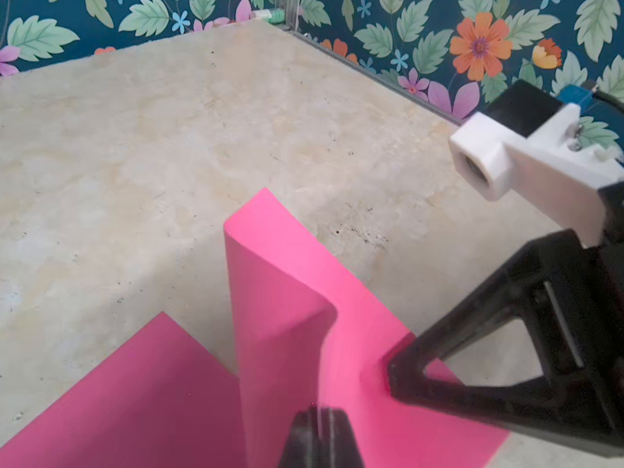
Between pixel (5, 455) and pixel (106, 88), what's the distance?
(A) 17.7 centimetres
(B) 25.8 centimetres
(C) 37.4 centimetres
(C)
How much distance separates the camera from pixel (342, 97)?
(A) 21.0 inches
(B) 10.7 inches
(A)
